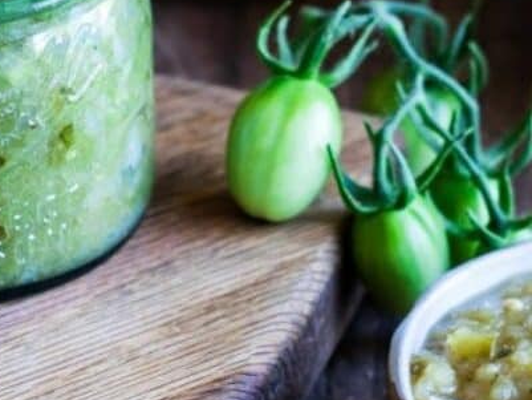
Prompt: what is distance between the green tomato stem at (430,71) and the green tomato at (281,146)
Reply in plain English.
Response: The straight-line distance between the green tomato stem at (430,71) and the green tomato at (281,146) is 1.5 in.

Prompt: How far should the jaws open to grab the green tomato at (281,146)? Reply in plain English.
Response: In reality, the green tomato at (281,146) is 0.9 in wide.

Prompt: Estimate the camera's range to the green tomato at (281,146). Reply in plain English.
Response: The green tomato at (281,146) is at a depth of 23.0 in.

